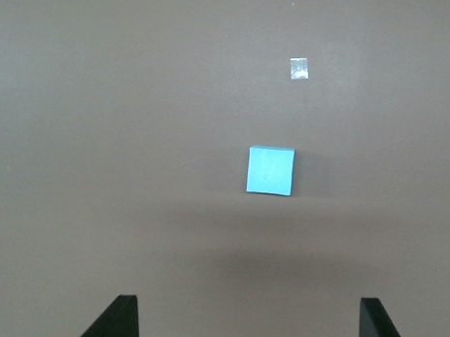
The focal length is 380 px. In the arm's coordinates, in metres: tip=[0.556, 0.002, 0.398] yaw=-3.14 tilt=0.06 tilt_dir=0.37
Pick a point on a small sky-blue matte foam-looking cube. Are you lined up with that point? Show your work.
Small sky-blue matte foam-looking cube: at (269, 168)
Where the gripper would land: (282, 179)
Error right in the picture ≈ -0.018 m
Error up in the picture ≈ 0.015 m
Picture right, in the arm's axes = (cos(yaw), sin(yaw)) = (cos(-3.14), sin(-3.14)) = (-1.000, -0.002)
Picture up, in the arm's axes = (-sin(yaw), cos(yaw)) = (0.002, -1.000)
Move = error right · picture right + error up · picture up = -0.018 · (-1.000, -0.002) + 0.015 · (0.002, -1.000) = (0.018, -0.015) m
Goal = tip + move = (0.556, 0.002) + (0.018, -0.015) = (0.574, -0.013) m
Distance to move = √(0.018² + (-0.015)²) = 0.023 m
Lined up (within 0.02 m)? 0.023 ≥ 0.02, so no
